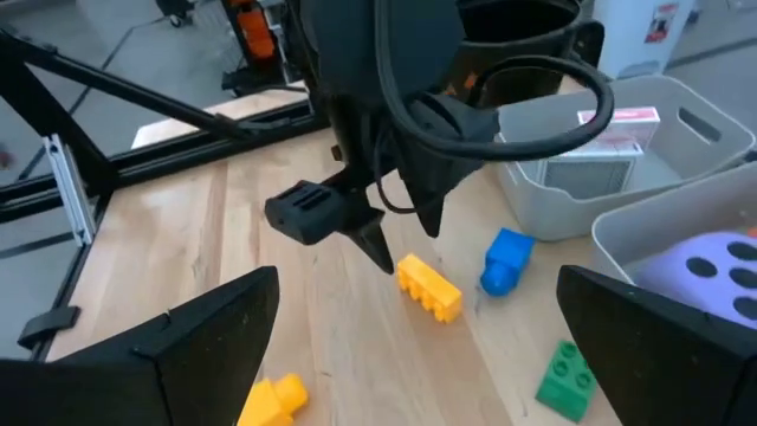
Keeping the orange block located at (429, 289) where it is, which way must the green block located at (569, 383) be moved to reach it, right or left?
Left

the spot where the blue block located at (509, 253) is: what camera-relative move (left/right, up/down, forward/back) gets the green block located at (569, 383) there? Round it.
2 centimetres left, then 9 centimetres up, then 7 centimetres forward

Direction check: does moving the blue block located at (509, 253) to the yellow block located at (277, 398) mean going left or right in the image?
Left

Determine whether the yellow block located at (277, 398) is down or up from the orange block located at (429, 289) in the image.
Down

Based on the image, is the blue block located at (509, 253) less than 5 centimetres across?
Yes

